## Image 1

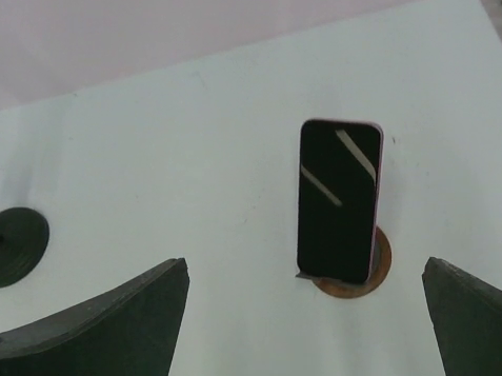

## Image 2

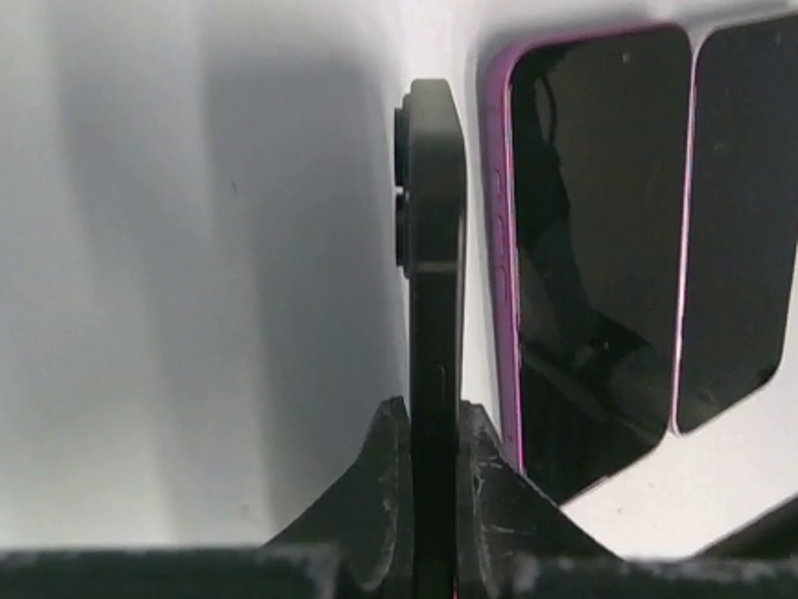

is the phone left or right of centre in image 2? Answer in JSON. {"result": "right"}
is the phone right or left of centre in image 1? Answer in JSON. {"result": "right"}
